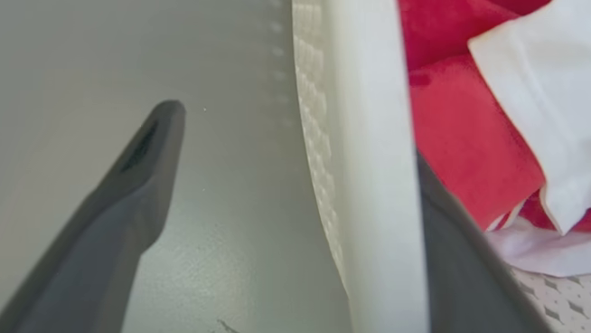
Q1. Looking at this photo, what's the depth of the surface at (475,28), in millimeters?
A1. approximately 152mm

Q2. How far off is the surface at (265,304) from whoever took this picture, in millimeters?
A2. approximately 266mm

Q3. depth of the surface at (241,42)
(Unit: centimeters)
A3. approximately 20.3cm

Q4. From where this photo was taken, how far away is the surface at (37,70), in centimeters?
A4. approximately 18.6cm

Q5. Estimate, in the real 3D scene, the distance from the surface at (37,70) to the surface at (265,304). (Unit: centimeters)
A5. approximately 17.5cm

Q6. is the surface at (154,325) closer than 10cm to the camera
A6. no

